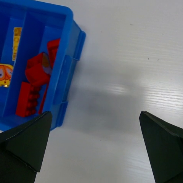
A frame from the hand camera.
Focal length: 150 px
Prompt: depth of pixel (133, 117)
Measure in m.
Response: I'd estimate 0.266 metres.

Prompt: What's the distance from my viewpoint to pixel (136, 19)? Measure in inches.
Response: 10.3 inches, roughly.

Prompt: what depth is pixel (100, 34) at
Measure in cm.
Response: It's 27.7 centimetres away.

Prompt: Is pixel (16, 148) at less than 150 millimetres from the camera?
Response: yes

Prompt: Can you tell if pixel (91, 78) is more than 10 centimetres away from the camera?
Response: yes

